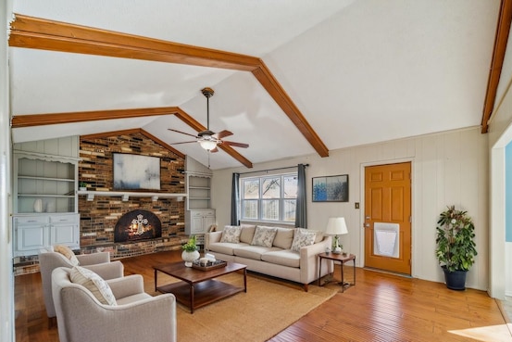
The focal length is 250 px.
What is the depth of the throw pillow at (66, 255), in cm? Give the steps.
Edge pixels: (53, 246), (78, 264)
Actual span ≈ 36.3 cm
Span in the image = √((78 − 53)² + (264 − 246)²) = 31 px
Distance = focal length × actual span / span in the image = 250 × 36.3 / 31 = 292.7 cm
